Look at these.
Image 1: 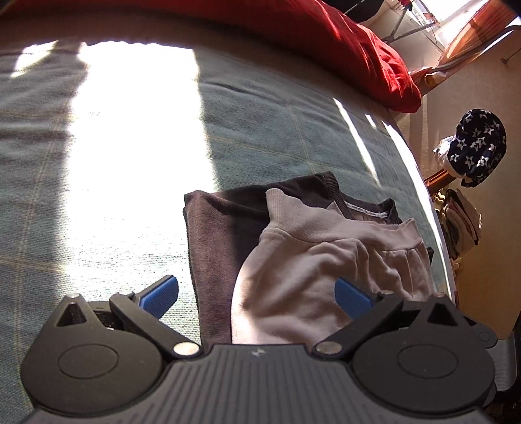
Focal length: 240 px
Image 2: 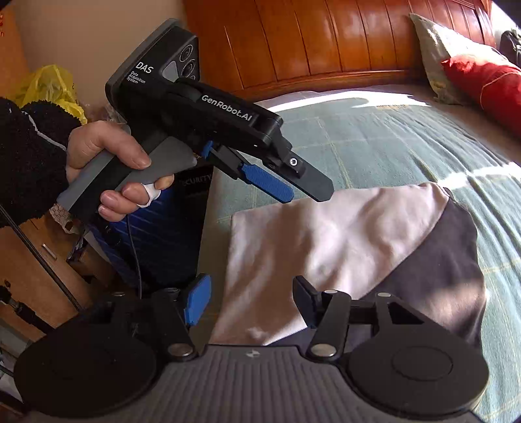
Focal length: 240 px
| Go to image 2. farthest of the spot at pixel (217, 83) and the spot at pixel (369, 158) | The spot at pixel (217, 83). |
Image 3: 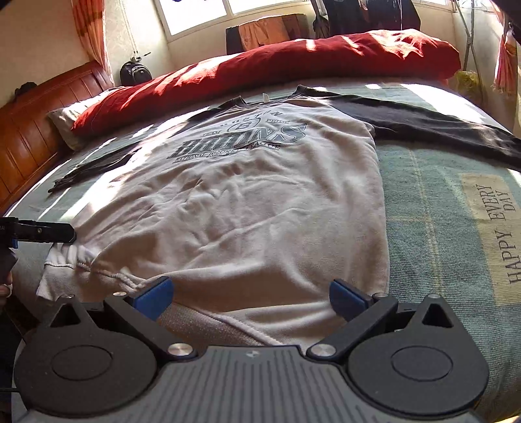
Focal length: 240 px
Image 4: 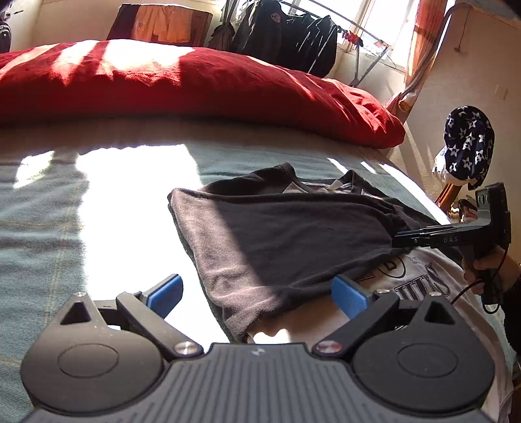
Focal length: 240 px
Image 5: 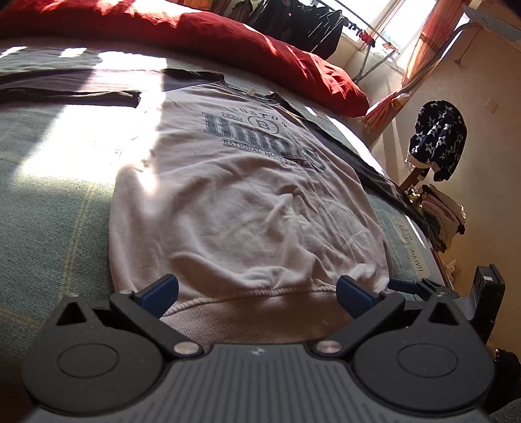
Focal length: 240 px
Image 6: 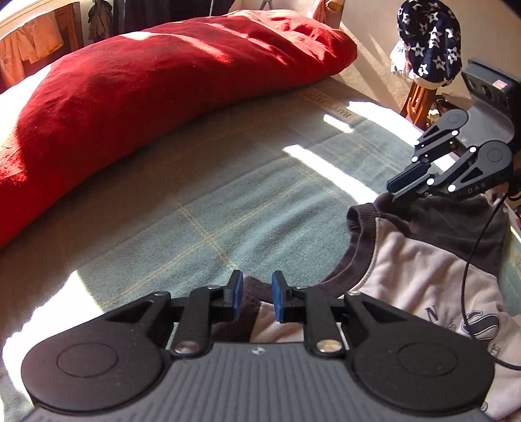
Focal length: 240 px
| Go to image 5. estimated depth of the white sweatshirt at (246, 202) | 11 inches. |
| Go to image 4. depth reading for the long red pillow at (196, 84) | 17 inches. |
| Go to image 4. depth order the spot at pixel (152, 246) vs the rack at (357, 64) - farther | The rack at (357, 64). |
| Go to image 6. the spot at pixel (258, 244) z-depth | 9 inches. |
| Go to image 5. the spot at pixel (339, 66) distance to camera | 94 inches. |
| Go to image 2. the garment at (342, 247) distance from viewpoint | 8 inches. |
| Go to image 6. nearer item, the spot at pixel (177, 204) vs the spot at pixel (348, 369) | The spot at pixel (348, 369). |
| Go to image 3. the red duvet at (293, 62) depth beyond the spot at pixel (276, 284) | 19 inches. |
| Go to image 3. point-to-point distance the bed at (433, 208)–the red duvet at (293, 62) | 27 inches. |
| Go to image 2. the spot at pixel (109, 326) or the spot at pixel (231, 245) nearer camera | The spot at pixel (109, 326). |
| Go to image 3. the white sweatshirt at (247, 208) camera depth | 9 inches. |
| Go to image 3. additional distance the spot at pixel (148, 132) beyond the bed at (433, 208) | 21 inches. |
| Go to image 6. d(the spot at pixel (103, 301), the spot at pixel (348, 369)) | 8 inches. |
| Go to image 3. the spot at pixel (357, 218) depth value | 7 inches. |
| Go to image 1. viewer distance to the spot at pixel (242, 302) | 7 inches. |
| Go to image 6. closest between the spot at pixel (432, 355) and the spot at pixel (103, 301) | The spot at pixel (432, 355). |
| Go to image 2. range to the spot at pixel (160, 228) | 29 inches. |
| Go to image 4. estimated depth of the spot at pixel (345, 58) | 85 inches. |
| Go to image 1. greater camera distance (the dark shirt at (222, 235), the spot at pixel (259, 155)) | The spot at pixel (259, 155). |
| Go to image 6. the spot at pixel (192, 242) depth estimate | 8 inches. |
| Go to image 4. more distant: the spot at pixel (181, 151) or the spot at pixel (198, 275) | The spot at pixel (181, 151). |
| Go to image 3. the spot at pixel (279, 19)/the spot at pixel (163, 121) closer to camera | The spot at pixel (163, 121). |
